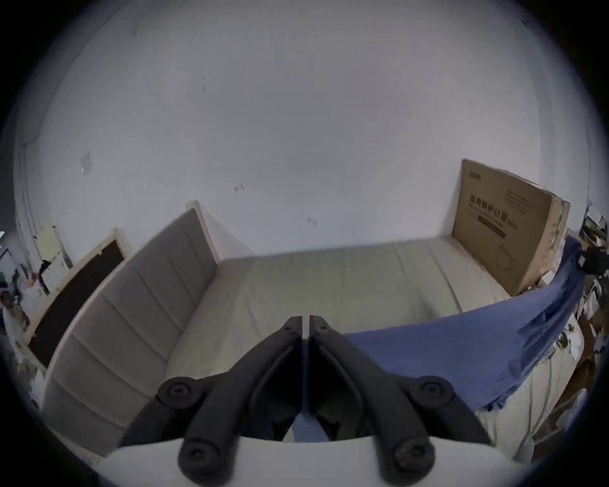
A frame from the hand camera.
**Question:** please estimate depth for point (x=286, y=260)
Give it in mm. Leave out the unit.
**Answer:** 937

**Question:** I want to know how far point (x=175, y=311) is from the camera. Give it in mm. Leave out the unit.
**Answer:** 561

**Question:** how far is it point (x=159, y=191) to point (x=286, y=260)
Give it in mm. Leave out the unit.
**Answer:** 847

**Question:** Less than 1500 mm between the lens and point (x=212, y=158)? (yes/no)
**Answer:** yes

**Question:** how far is point (x=212, y=158) from point (x=426, y=151) in real life
Give it in mm. Leave out the unit.
**Answer:** 1064

